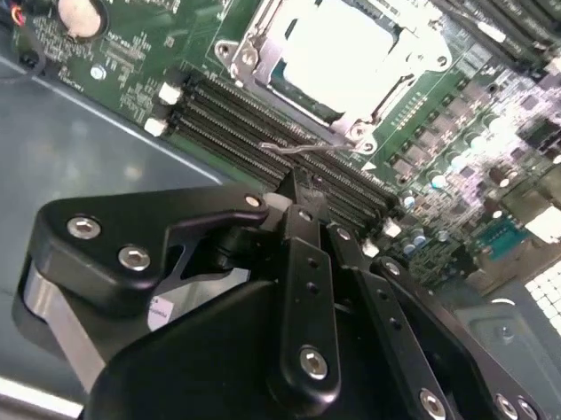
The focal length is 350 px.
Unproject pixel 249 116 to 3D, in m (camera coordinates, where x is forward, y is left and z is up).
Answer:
(0.193, 0.017, 0.051)

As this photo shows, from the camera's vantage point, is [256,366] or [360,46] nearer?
[256,366]

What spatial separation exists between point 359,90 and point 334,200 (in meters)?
0.069

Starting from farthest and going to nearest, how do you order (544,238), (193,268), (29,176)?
(29,176)
(544,238)
(193,268)

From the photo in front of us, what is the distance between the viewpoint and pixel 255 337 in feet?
0.230

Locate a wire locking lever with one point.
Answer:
[297, 150]

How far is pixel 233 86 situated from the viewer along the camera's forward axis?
18.7 centimetres

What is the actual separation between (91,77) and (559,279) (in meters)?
0.276

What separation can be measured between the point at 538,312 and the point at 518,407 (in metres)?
0.142

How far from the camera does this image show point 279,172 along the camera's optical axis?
212 millimetres

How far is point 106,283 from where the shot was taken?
0.209 feet

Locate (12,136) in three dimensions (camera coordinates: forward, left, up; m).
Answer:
(0.194, 0.150, 0.042)

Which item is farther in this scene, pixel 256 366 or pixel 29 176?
pixel 29 176

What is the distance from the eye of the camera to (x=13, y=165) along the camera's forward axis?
210 millimetres

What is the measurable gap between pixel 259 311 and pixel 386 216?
15.5 centimetres

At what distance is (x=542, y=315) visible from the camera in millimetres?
188

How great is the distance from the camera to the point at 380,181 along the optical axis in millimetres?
214

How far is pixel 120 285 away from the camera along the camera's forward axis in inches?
2.50

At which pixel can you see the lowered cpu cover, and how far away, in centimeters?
[288,98], 18.5 centimeters
